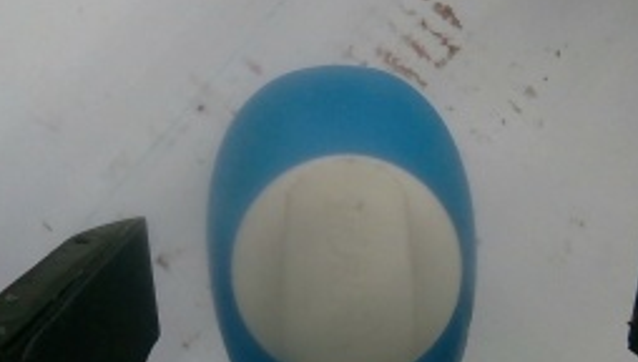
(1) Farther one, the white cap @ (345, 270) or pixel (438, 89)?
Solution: Pixel (438, 89)
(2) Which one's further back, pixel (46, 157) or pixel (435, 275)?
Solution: Pixel (46, 157)
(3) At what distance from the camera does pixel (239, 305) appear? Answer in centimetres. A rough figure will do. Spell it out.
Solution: Eight centimetres
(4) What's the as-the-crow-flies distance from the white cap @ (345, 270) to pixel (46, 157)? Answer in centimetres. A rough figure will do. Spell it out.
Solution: Twenty-four centimetres
